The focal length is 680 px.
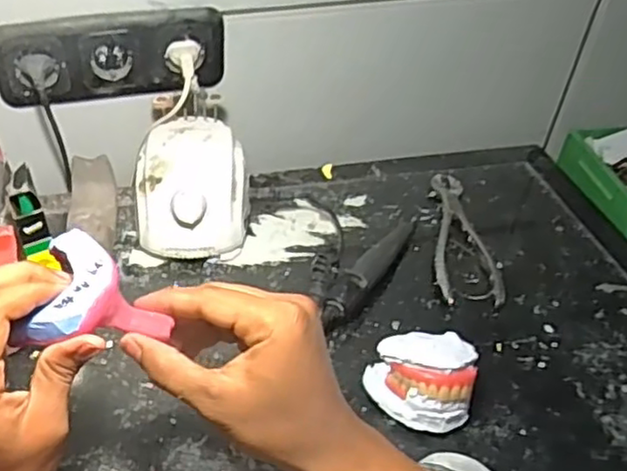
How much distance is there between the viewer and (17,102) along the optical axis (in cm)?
63.9

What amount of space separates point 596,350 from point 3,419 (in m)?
0.466

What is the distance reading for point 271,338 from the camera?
0.354 meters

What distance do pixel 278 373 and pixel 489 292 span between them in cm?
32.2

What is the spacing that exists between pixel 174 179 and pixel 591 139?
1.583ft

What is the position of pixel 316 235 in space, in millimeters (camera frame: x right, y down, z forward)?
(1, 2, 671)

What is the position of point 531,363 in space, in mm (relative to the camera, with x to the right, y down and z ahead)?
(172, 104, 565)

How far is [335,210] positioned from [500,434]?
288mm

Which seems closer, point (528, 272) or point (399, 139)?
point (528, 272)

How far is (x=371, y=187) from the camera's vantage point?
0.741 m

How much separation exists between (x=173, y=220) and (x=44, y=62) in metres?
0.196

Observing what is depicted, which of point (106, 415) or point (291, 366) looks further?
point (106, 415)

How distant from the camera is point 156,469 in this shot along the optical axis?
45.5 centimetres

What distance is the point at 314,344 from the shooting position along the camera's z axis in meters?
0.362

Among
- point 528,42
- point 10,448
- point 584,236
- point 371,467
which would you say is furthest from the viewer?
point 528,42

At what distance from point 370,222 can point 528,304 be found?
0.551 feet

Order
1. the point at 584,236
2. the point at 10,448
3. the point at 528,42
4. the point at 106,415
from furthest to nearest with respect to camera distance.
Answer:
the point at 528,42, the point at 584,236, the point at 106,415, the point at 10,448

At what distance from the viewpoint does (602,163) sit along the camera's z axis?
0.786 m

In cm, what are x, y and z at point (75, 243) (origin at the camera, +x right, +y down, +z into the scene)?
(-14.0, 0.5, 38.4)

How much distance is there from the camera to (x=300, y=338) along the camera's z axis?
35.7 centimetres

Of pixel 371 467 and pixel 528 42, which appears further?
pixel 528 42

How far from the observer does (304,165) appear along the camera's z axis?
78.3 centimetres

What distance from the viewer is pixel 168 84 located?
2.258 feet
